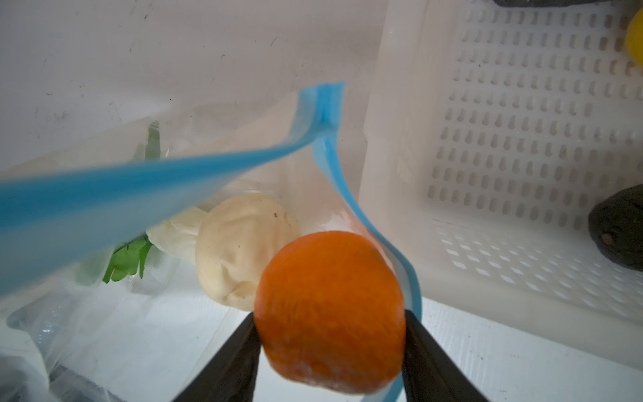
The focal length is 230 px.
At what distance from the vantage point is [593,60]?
172mm

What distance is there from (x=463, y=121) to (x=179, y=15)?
1.110 feet

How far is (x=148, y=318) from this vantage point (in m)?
0.261

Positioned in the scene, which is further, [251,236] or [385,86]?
[251,236]

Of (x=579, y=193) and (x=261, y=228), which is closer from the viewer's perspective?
(x=261, y=228)

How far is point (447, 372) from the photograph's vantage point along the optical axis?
0.210 ft

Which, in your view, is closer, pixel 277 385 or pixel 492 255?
pixel 492 255

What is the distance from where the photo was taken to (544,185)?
178 mm

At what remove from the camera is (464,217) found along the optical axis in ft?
0.629

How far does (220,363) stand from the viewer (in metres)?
0.067

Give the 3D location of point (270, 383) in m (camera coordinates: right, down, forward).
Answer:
(-0.060, 0.177, 0.226)

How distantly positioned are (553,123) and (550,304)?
153 millimetres

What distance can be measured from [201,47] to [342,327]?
1.035ft

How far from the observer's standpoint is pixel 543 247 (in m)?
0.176

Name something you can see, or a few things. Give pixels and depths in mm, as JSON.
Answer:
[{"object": "pale vegetable", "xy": [177, 229], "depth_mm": 205}, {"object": "orange", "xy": [331, 306], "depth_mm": 74}]

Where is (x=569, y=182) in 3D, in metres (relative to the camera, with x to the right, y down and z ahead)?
(0.186, -0.010, 0.174)

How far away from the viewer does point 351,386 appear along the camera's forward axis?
0.075m

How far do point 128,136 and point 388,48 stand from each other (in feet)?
1.078
